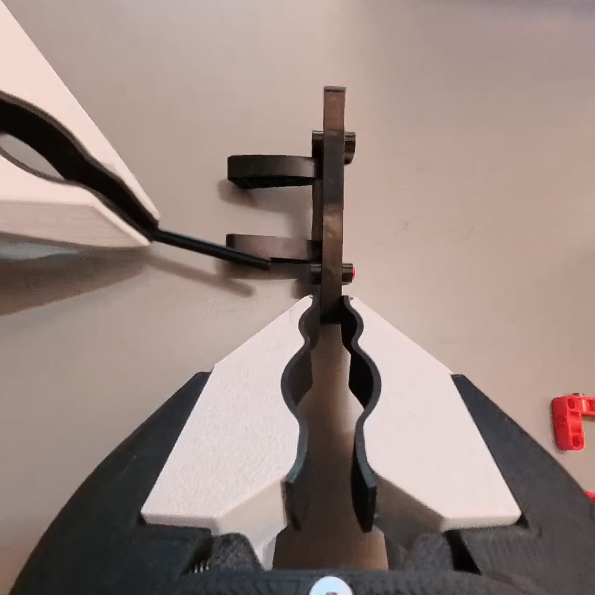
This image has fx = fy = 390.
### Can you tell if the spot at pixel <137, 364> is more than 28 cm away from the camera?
Nope

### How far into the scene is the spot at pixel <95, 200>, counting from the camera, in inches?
Around 5 in.

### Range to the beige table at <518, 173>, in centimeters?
About 21 cm.

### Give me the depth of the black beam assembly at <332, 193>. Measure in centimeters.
Estimated at 15 cm.

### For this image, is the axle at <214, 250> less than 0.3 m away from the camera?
Yep

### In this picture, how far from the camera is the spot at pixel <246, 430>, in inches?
About 3 in.

